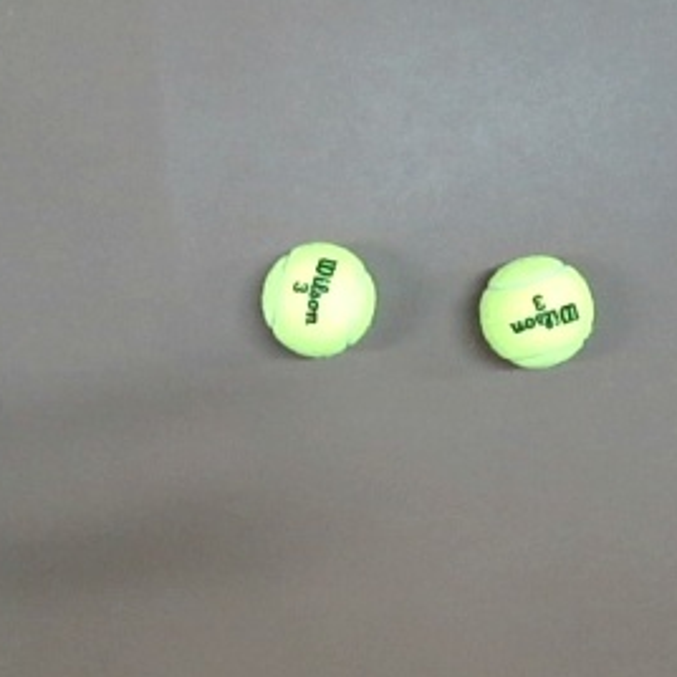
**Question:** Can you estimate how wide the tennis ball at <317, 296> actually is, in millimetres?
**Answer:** 66 millimetres

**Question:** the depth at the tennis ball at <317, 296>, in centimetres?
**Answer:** 56.8 centimetres

